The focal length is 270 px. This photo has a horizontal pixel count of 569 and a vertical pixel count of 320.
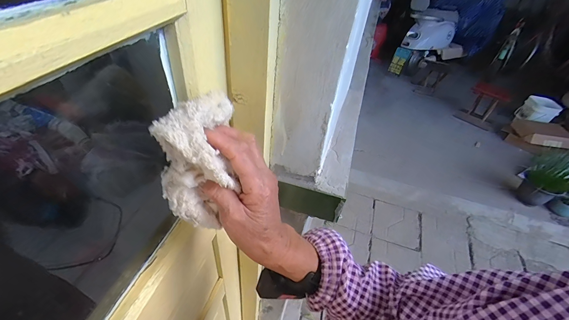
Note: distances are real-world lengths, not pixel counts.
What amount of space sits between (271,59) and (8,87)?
0.273 metres

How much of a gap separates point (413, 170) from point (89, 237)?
2215 mm

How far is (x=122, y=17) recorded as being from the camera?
0.608 ft

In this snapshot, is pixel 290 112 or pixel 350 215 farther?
pixel 350 215

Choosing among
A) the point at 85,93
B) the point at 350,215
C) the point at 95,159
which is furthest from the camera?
the point at 350,215

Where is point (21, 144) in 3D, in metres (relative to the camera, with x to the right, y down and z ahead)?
(-1.160, -0.067, 1.197)

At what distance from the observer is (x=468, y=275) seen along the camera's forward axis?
290 millimetres

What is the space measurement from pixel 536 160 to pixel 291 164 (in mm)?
2552

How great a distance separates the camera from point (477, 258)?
1635 mm

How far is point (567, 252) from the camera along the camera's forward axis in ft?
5.514

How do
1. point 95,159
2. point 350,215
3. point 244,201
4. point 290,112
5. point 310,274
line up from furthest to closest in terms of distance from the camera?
point 350,215 > point 95,159 > point 290,112 > point 310,274 > point 244,201

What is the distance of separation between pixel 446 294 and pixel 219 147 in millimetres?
292

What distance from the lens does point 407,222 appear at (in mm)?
1780

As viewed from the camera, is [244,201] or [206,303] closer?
[244,201]

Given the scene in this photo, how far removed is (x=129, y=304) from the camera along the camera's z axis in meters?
0.300

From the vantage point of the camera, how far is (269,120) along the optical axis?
42.2cm

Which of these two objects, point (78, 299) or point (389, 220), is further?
point (389, 220)

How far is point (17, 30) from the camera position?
138 mm

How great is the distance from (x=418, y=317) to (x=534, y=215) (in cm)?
210.5

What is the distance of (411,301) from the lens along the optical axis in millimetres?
315

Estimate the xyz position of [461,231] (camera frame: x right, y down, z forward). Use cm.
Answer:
(114.5, 46.0, 175.0)

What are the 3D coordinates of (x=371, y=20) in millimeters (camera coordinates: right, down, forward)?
(420, -672, 1308)

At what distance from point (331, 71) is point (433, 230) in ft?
5.750
